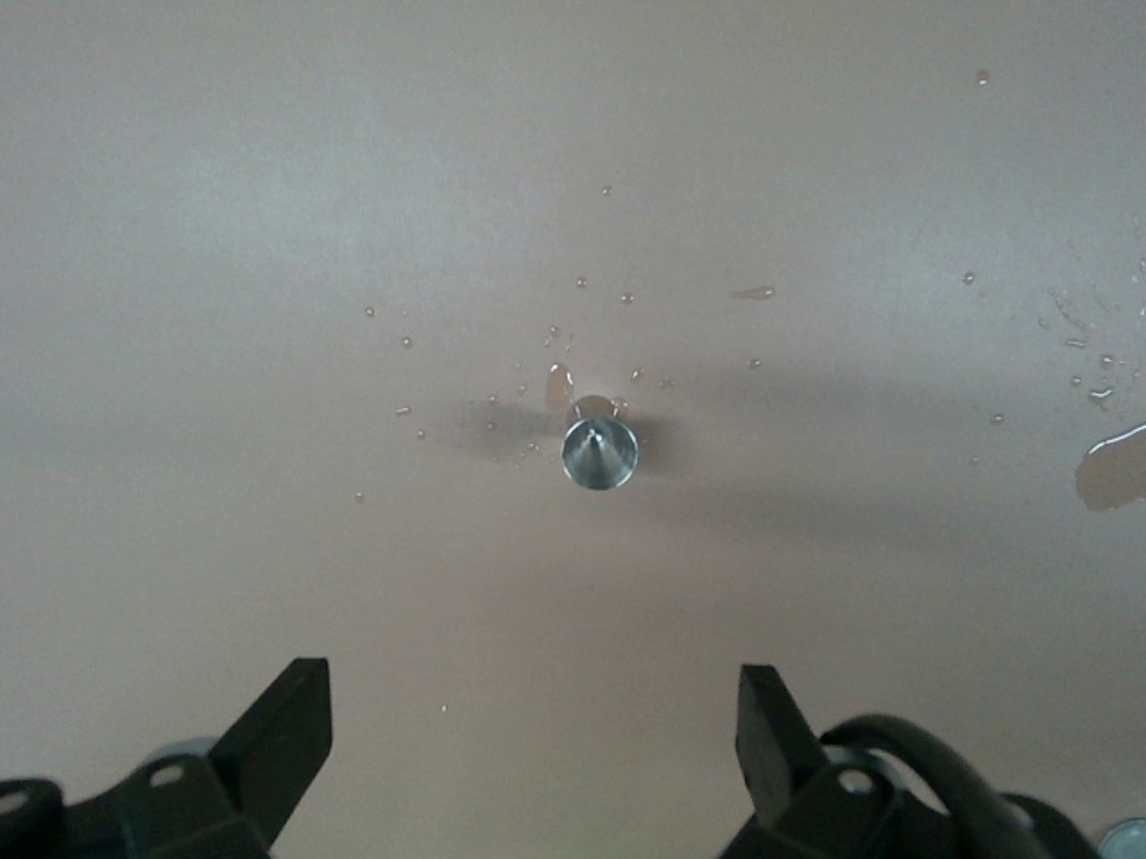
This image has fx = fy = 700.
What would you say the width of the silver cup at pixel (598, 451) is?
about 4.8 cm
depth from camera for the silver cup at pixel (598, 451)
about 43.8 cm
